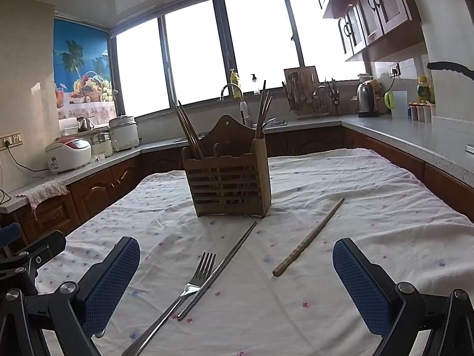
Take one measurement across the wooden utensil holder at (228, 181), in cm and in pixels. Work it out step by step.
True span: about 19.2 cm
Opposite edges: (220, 117), (230, 214)
Span in the image = sqrt((230 - 220)^2 + (214 - 117)^2) = 98 px
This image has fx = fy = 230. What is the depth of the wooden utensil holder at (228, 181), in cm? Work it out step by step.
Depth = focal length * true span / span in the image = 230 * 19.2 / 98 = 45.1 cm
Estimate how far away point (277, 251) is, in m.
0.30
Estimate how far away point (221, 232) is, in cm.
37.8
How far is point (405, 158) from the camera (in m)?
0.54
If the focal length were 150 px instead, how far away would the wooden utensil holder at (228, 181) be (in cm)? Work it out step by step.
Depth = focal length * true span / span in the image = 150 * 19.2 / 98 = 29.4 cm
